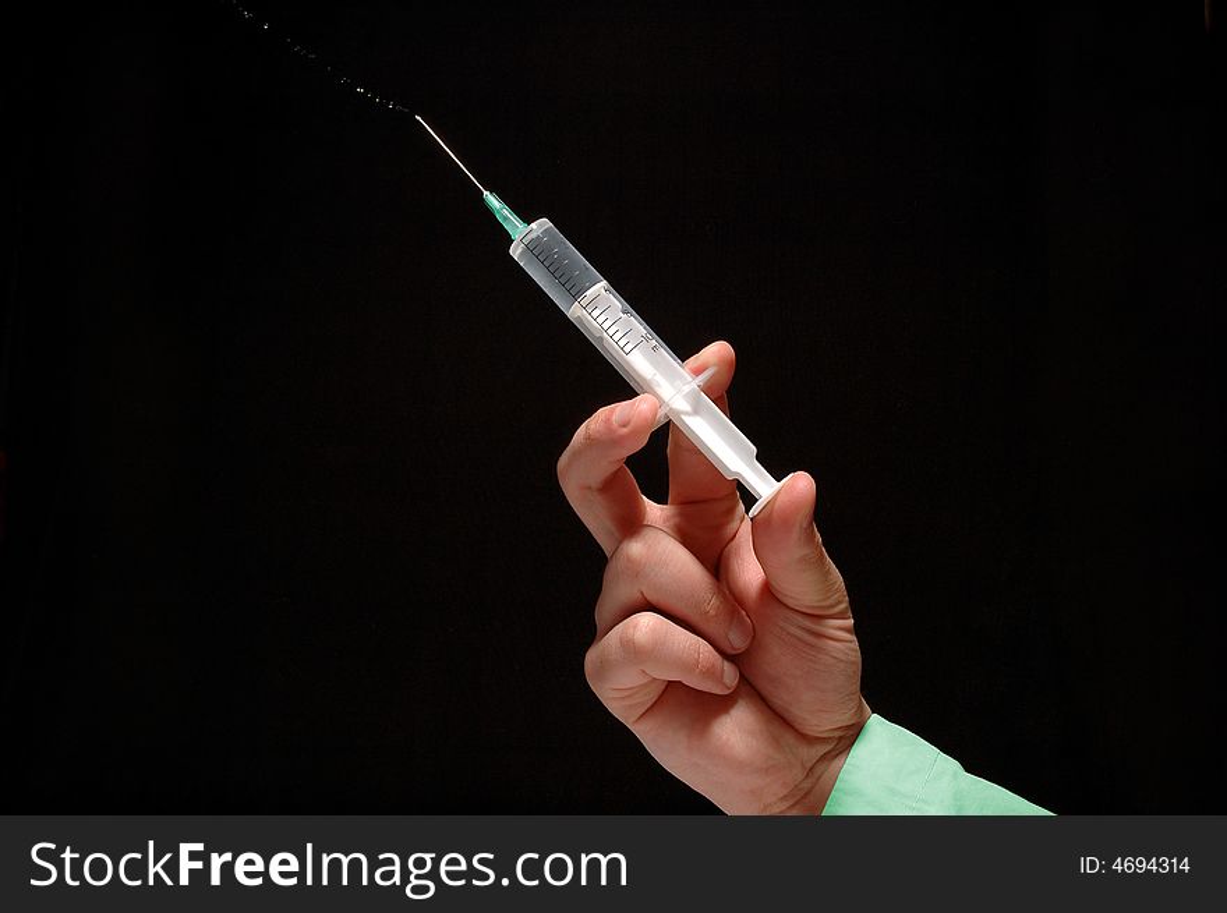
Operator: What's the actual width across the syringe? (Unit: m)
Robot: 0.015 m, roughly.
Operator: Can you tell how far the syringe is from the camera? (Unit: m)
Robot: I'd estimate 0.400 m.
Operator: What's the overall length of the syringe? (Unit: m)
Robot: Looks like 0.155 m.
